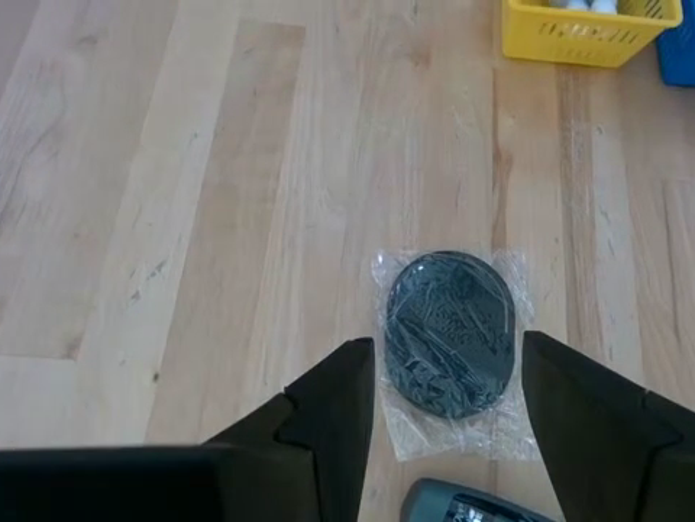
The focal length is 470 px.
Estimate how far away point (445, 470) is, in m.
0.253
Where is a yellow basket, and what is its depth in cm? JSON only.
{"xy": [548, 34], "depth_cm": 31.0}
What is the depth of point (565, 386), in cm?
8.1
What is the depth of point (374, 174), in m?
0.306
